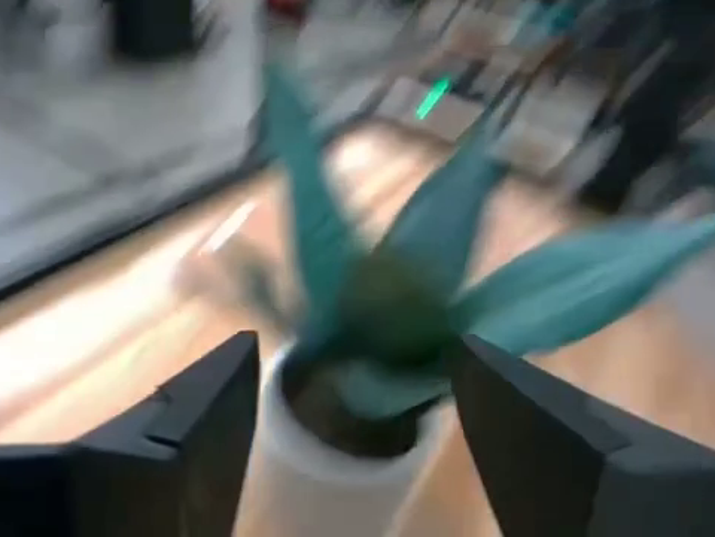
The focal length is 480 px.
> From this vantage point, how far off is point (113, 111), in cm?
about 251.1 centimetres
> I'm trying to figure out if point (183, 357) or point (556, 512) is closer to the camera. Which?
point (556, 512)
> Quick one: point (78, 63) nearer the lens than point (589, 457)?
no
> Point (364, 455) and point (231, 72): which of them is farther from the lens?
point (231, 72)
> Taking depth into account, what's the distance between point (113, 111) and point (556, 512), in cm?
about 292.4 centimetres
